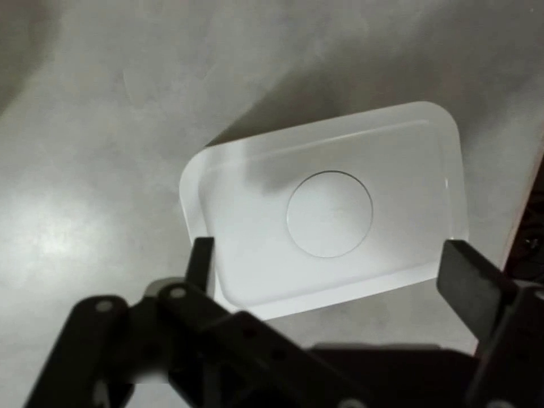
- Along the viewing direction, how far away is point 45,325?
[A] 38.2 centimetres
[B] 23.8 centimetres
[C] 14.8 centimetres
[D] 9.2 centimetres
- A
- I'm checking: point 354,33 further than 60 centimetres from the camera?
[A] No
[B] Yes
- A
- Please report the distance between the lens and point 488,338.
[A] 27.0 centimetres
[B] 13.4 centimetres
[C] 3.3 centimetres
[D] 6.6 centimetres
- B
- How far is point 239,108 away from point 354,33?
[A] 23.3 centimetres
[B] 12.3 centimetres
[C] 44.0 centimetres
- B
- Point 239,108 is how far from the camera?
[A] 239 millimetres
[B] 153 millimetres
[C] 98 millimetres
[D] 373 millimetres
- D
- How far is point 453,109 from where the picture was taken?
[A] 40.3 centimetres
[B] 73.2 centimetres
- A
